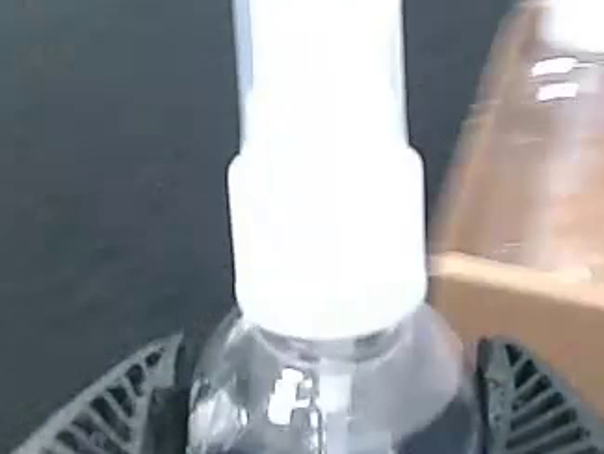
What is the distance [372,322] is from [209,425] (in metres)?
0.030

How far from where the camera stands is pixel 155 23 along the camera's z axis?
1.379 feet

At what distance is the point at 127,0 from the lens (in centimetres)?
43.8

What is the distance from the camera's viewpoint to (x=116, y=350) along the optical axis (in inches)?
11.03

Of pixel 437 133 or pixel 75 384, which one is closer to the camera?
pixel 75 384

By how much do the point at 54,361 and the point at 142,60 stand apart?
0.559ft

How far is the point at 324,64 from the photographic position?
3.53 inches

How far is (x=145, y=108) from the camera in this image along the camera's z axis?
369 mm

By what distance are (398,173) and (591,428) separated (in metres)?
0.039

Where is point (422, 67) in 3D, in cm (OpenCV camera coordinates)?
(5.6, -7.4, 39.2)

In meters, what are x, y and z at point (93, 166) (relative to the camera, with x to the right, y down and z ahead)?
(-0.085, -0.025, 0.344)

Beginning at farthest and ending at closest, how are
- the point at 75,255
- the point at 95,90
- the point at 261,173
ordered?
1. the point at 95,90
2. the point at 75,255
3. the point at 261,173

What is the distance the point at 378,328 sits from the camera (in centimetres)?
10.3

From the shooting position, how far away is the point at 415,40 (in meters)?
0.408

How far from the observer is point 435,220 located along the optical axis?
1.068ft

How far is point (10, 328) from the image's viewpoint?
0.955ft

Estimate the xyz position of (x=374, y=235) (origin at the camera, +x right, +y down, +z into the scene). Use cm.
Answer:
(0.8, 0.1, 9.8)

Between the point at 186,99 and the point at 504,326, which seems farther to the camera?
the point at 186,99

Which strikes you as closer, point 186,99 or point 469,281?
point 469,281

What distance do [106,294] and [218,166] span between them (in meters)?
0.073

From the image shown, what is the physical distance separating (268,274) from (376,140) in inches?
0.83

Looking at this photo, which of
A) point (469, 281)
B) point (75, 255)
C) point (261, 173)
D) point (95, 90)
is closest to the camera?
point (261, 173)

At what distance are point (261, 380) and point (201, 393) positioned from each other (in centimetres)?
1.2
